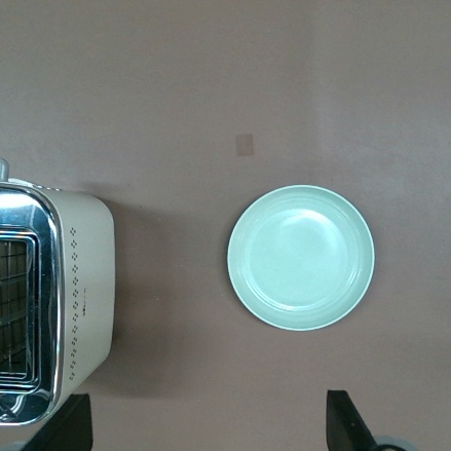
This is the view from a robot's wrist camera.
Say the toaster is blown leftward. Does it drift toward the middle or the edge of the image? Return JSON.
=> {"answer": "the edge"}
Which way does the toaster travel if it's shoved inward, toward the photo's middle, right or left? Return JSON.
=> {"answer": "right"}
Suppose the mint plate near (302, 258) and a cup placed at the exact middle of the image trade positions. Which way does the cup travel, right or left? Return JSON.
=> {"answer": "right"}
